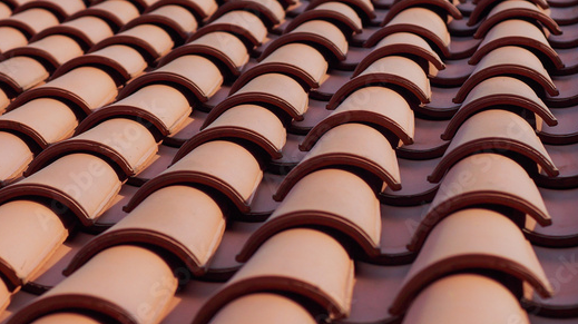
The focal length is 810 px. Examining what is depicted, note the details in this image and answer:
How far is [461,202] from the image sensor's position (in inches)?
92.5

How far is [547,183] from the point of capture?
2762mm

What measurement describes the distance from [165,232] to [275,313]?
0.49 metres

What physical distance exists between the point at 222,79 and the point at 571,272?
184 centimetres

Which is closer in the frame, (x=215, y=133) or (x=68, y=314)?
(x=68, y=314)

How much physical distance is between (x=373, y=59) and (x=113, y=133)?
117cm

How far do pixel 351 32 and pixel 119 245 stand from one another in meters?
2.09

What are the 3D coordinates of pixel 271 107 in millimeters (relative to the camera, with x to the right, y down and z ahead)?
(-71, -214, 3187)

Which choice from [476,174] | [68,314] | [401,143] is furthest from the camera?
[401,143]

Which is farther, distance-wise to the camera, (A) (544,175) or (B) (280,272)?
(A) (544,175)

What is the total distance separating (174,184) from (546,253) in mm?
1124

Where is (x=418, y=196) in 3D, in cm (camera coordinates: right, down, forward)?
(41, 11, 270)

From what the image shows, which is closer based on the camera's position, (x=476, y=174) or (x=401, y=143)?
(x=476, y=174)

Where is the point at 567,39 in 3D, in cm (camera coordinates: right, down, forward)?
(126, -56, 381)

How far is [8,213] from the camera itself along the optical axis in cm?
250

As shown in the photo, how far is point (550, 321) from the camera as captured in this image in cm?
216

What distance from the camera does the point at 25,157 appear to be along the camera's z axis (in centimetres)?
302

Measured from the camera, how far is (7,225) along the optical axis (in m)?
2.43

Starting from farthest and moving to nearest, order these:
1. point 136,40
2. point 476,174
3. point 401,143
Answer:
point 136,40 → point 401,143 → point 476,174

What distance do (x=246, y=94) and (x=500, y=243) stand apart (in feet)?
4.40

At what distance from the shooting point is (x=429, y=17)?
3944 millimetres

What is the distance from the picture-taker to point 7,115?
3163mm

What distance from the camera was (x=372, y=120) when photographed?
293cm
